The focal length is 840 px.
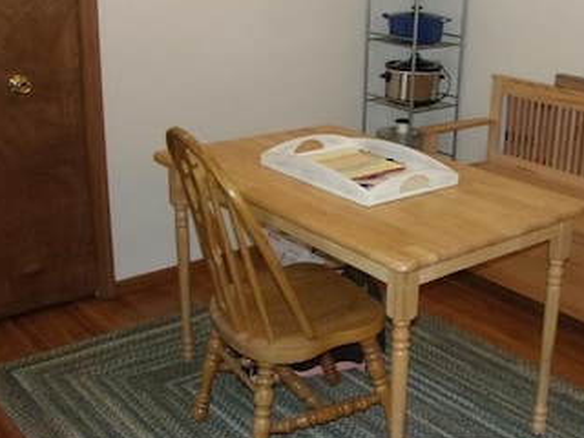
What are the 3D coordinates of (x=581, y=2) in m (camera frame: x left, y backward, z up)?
(-1.18, -3.27, 0.88)

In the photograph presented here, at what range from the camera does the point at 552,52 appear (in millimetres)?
3434

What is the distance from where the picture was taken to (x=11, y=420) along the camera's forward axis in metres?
2.63

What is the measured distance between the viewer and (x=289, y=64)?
3651 mm

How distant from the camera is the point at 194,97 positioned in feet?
11.2

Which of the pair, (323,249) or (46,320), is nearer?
(323,249)

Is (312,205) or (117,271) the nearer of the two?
(312,205)

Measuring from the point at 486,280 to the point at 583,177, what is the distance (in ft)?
1.95

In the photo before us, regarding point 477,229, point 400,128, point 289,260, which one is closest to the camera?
point 477,229

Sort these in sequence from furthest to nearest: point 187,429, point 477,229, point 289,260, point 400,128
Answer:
1. point 400,128
2. point 289,260
3. point 187,429
4. point 477,229

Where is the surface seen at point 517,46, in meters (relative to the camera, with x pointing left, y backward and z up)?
(-0.99, -3.58, 0.76)

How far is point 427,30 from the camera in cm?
371

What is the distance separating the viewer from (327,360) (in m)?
2.73

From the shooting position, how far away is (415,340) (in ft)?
10.0

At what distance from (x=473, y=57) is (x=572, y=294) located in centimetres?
132

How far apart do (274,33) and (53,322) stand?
1448 millimetres

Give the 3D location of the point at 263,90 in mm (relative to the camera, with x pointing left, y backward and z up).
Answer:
(117, -3611, 553)

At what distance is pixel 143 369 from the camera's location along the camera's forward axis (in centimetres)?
290

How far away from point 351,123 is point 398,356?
2.15 metres

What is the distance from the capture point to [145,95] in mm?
3287

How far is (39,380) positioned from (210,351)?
68 centimetres

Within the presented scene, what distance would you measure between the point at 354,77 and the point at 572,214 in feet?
6.25
